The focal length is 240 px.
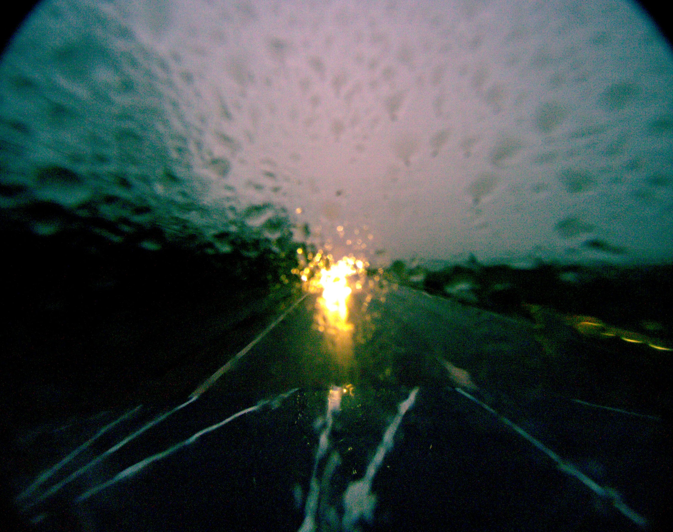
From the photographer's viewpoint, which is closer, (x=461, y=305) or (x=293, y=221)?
(x=461, y=305)

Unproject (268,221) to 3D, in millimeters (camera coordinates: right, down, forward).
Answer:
(-11412, -7773, 38882)

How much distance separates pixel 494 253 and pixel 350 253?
4.58 feet

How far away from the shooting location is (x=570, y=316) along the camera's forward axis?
1131cm

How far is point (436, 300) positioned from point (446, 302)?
80 centimetres

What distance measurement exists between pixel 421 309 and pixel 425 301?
2409 millimetres

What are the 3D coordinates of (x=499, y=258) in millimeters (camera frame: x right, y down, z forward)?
(1541, -102, 2249)

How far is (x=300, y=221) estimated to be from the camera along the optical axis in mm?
39831

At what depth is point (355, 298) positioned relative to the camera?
1212cm

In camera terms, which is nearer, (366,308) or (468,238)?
(468,238)

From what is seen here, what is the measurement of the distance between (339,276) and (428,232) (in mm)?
27460

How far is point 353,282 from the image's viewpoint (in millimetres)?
24320

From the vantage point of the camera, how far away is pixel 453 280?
114ft

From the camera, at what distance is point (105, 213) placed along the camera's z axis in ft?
23.5

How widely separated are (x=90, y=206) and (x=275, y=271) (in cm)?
2163

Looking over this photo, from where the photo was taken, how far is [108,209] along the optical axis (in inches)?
311

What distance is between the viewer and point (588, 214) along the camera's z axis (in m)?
1.73

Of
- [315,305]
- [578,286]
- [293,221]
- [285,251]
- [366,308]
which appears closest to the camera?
[366,308]

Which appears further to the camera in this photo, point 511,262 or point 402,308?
point 402,308

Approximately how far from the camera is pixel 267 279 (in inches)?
1046

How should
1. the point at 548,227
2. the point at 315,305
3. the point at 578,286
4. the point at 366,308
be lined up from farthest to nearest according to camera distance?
1. the point at 578,286
2. the point at 315,305
3. the point at 366,308
4. the point at 548,227

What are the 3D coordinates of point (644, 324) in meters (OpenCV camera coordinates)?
(12.89, 2.33, 9.93)

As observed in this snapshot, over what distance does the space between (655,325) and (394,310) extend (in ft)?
35.8
